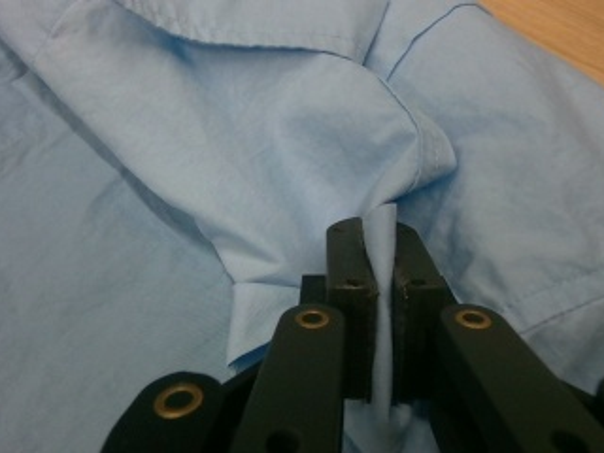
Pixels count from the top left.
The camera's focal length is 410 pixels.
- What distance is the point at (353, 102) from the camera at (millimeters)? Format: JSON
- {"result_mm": 106}
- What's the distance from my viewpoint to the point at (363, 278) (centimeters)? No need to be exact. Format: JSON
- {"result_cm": 8}
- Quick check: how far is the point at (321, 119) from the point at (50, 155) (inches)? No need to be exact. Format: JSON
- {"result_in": 4}
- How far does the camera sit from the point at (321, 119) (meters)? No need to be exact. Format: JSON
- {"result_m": 0.11}
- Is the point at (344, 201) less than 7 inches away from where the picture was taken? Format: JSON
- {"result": true}
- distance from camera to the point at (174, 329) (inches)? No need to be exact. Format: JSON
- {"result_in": 4}
